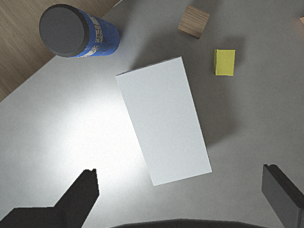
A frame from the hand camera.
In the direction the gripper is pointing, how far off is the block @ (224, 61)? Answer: Approximately 24.3 centimeters
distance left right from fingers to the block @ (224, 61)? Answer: 7.0 centimeters to the right
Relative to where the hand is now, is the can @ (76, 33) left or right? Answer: Left
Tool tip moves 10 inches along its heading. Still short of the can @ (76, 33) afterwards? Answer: No
